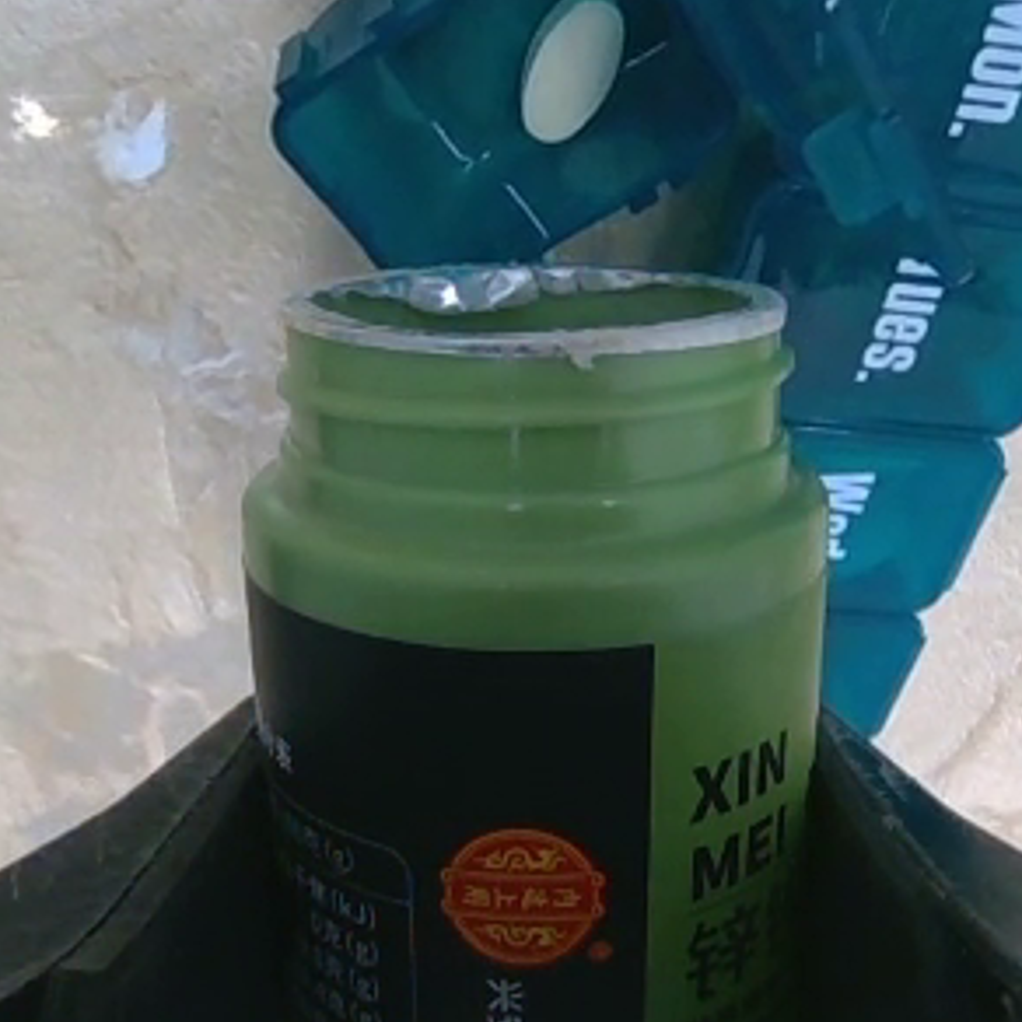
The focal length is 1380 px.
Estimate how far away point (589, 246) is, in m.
0.16
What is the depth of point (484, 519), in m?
0.09
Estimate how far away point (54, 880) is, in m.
0.09
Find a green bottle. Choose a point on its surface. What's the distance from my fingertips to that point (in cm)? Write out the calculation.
Where the fingertips would meet: pixel (543, 722), depth ≈ 14.9 cm
Green bottle: pixel (533, 544), depth ≈ 9.3 cm
Ahead = object depth − fingertip depth = 9.3 − 14.9 = -5.6 cm
Right of the fingertips ≈ 0.0 cm
Down from the fingertips ≈ -1.9 cm
Straight-line distance = √(ahead² + right² + down²) = √((-5.6)² + 0.0² + (-1.9)²) = 5.9 cm
